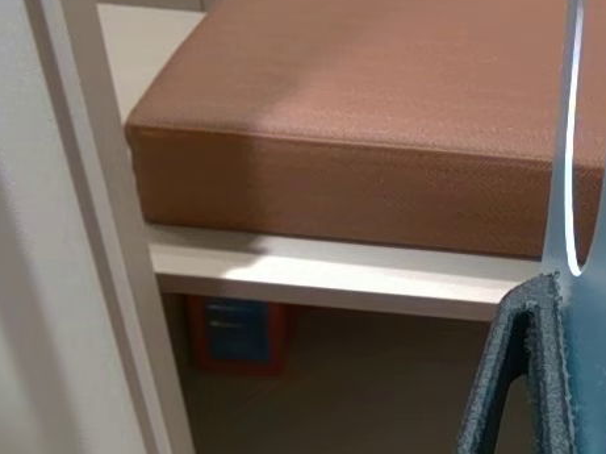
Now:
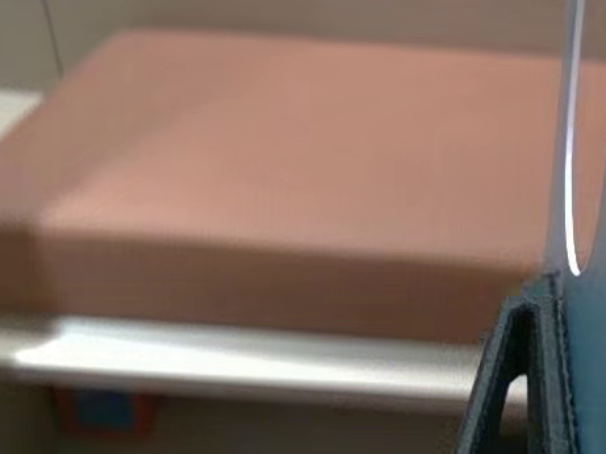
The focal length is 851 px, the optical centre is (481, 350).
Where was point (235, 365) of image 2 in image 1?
[457, 291]
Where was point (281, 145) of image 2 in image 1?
[484, 61]
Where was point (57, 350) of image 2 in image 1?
[266, 273]
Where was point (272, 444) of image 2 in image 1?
[412, 385]
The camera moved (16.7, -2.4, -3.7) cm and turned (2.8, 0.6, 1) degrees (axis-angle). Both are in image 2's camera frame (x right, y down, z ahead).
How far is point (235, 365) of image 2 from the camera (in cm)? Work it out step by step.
Same point in image 1: (457, 291)
Lens distortion: small
Corrected for the turn = (457, 291) rotated by (-2.8, -0.6, -1) degrees = (447, 333)
Disparity in x = 447 - 235 = 212 px
Pixels from centre = 447 - 481 = -34 px
Depth = (focal length * move right - pixels from centre * move ahead) / disparity = (851 * 16.7 - (-34) * (-3.7)) / 212 = (14211.7 - 125.8) / 212 = 14085.9 / 212 = 66.4 cm
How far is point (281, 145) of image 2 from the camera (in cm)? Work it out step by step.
Same point in image 1: (484, 61)
Lens distortion: small
Corrected for the turn = (484, 61) rotated by (-2.8, -0.6, -1) degrees = (471, 107)
Disparity in x = 471 - 281 = 190 px
Pixels from centre = 471 - 481 = -10 px
Depth = (focal length * move right - pixels from centre * move ahead) / disparity = (851 * 16.7 - (-10) * (-3.7)) / 190 = (14211.7 - 37) / 190 = 14174.7 / 190 = 74.6 cm
